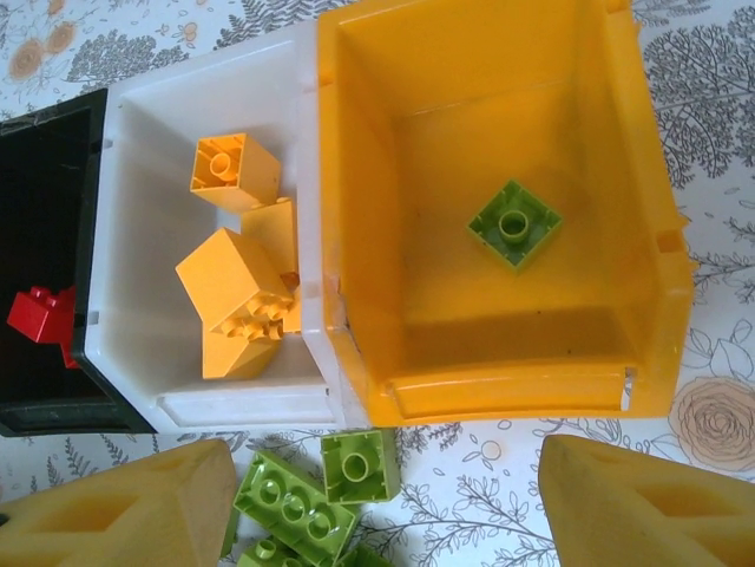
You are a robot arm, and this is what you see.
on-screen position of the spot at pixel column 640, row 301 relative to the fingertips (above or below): above
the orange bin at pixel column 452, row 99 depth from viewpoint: 0.248 metres
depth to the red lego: 0.253 metres
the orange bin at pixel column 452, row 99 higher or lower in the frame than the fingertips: higher
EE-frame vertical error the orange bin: up 0.056 metres
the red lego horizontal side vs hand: left
